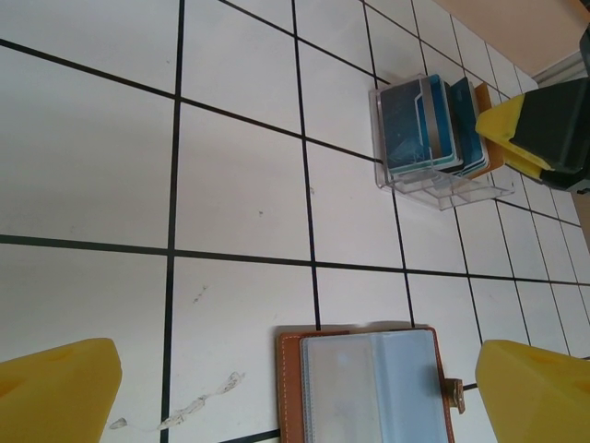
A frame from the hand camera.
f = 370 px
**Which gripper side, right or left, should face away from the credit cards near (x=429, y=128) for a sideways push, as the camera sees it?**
left

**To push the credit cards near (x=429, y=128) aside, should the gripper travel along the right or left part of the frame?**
right

